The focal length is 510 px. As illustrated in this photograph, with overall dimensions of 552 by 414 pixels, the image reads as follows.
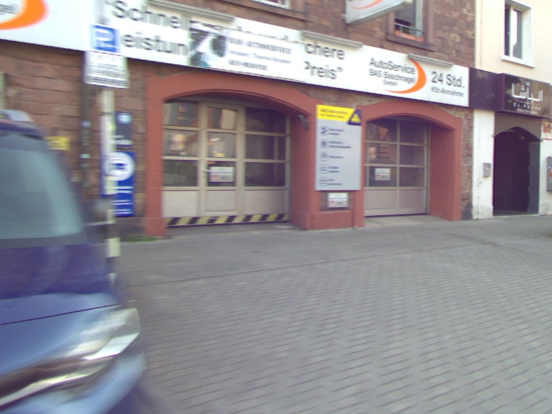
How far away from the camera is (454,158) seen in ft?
42.3

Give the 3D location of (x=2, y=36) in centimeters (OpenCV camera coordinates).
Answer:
(-386, -235, 778)

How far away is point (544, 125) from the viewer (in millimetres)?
14713

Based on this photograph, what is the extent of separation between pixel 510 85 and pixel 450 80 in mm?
2370

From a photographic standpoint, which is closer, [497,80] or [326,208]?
[326,208]

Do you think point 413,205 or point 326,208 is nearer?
point 326,208

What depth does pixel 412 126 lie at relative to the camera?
1458 centimetres

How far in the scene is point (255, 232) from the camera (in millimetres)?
9978

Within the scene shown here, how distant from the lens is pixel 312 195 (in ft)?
35.2

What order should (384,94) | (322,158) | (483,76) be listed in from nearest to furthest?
(322,158)
(384,94)
(483,76)

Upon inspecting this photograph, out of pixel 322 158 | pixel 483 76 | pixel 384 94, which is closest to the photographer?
pixel 322 158

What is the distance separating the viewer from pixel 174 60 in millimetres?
8983

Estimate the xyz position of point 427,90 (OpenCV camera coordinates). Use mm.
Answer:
(3705, -2738, 11966)

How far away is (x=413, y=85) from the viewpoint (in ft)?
38.6

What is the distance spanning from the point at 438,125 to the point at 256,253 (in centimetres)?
769

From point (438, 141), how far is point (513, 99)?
2.51 m

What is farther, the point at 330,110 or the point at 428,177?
the point at 428,177

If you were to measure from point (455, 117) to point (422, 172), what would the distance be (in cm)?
204

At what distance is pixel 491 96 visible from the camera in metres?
13.2

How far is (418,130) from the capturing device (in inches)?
563

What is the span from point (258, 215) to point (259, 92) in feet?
8.77

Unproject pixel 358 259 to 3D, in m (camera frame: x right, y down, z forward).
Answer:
(1.27, 0.77, 7.80)

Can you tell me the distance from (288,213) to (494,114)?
6616 mm
